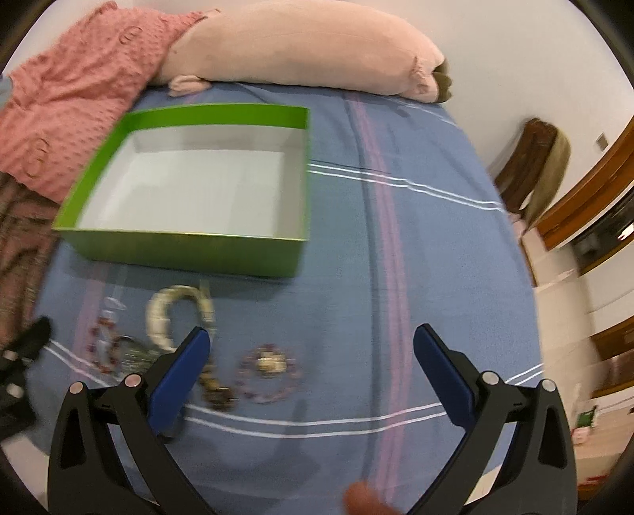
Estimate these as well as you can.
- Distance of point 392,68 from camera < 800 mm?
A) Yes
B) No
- A
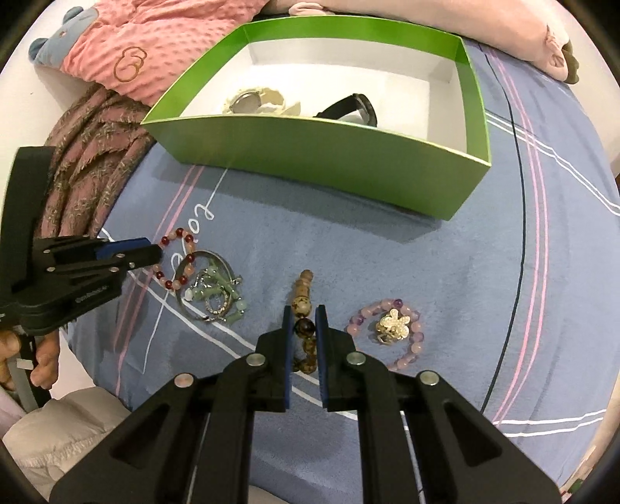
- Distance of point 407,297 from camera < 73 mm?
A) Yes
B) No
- B
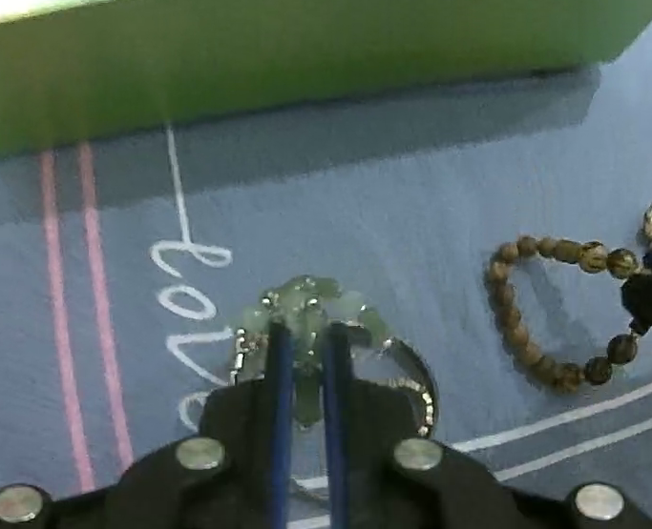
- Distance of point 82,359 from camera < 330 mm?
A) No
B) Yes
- B
